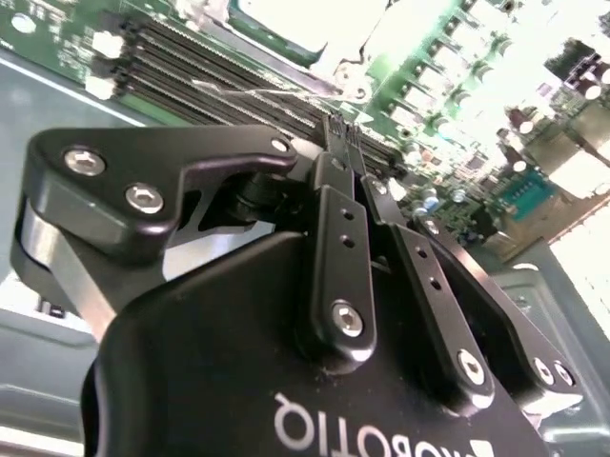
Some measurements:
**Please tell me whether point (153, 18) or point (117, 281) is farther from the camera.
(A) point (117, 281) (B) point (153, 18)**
(B)

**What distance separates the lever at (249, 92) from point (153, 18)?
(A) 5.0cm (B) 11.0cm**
(A)

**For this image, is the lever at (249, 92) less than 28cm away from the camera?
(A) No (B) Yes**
(B)

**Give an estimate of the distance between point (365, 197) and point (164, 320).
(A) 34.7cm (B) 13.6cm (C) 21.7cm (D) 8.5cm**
(D)

